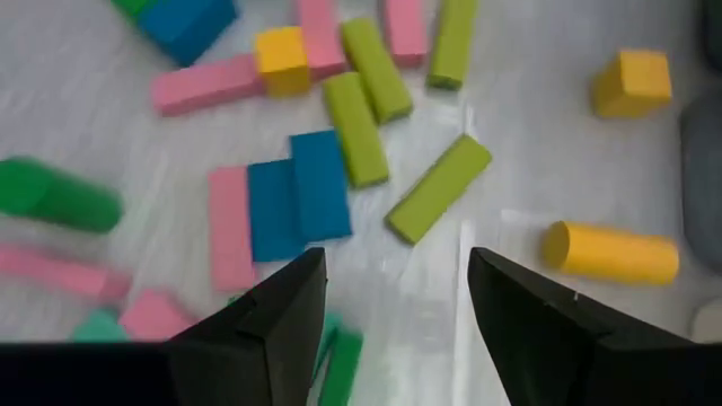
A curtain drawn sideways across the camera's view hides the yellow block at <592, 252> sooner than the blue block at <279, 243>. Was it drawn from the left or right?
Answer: right
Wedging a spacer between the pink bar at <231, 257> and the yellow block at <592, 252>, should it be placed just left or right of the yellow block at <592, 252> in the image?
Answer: left
